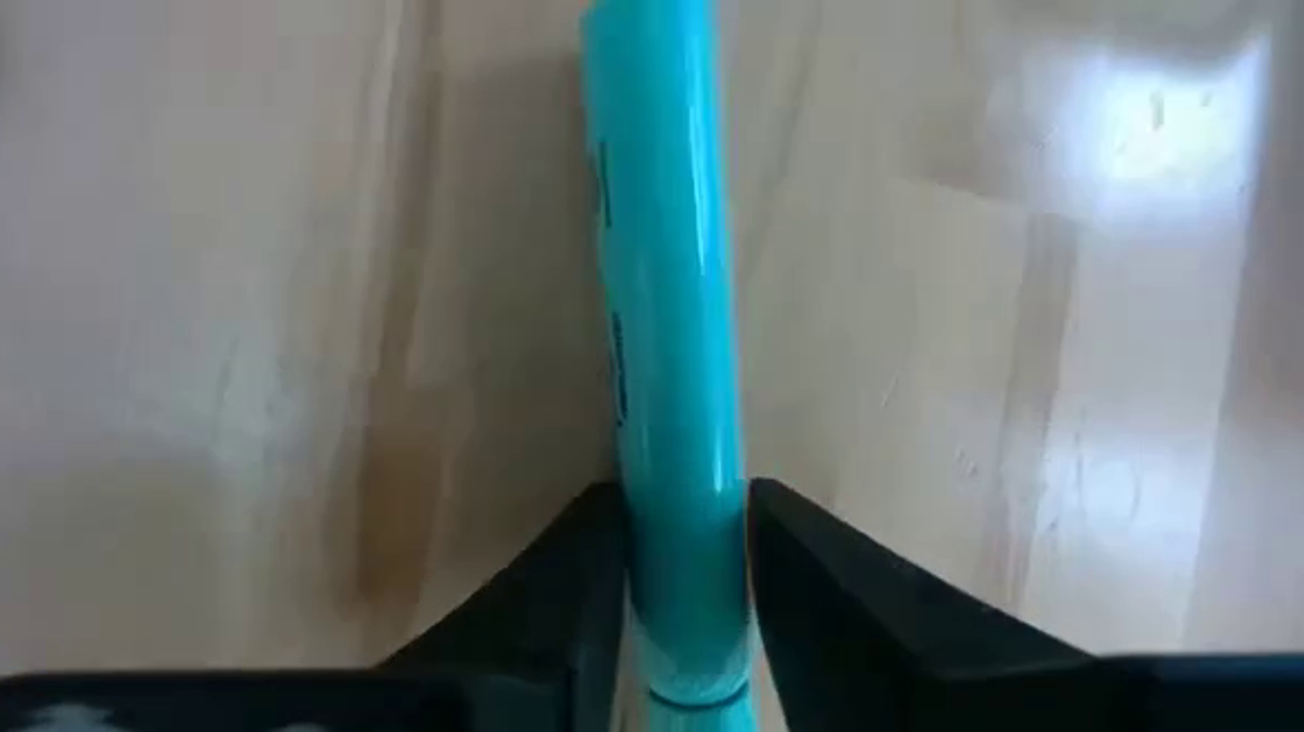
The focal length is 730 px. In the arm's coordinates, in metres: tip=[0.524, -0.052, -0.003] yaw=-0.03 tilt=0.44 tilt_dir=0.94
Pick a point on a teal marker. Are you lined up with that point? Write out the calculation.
Teal marker: pixel (666, 380)
Where the gripper would land: (698, 515)
Gap right in the image ≈ -0.011 m
Gap up in the image ≈ 0.020 m
Image right, in the arm's axes = (cos(yaw), sin(yaw)) = (cos(-0.03), sin(-0.03)) = (1.000, -0.030)
Image up, in the arm's axes = (-sin(yaw), cos(yaw)) = (0.030, 1.000)
Move = gap right · image right + gap up · image up = -0.011 · (1.000, -0.030) + 0.020 · (0.030, 1.000) = (-0.010, 0.020) m
Target = tip + move = (0.524, -0.052) + (-0.010, 0.020) = (0.514, -0.032) m
Length of the move = √((-0.010)² + 0.020²) = 0.022 m
Lined up (within 0.02 m)? 0.022 ≥ 0.02, so no
